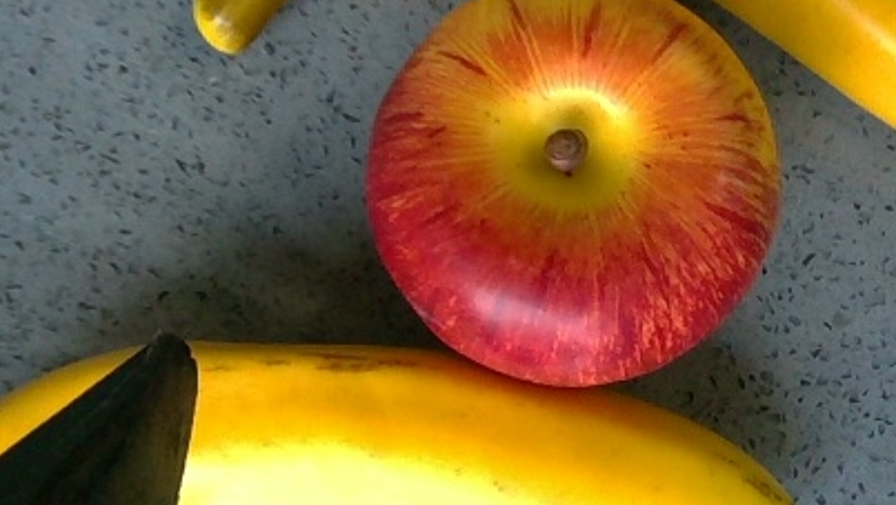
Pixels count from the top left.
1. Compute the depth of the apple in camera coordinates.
Looks like 141mm.
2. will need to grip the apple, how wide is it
Around 69mm across.
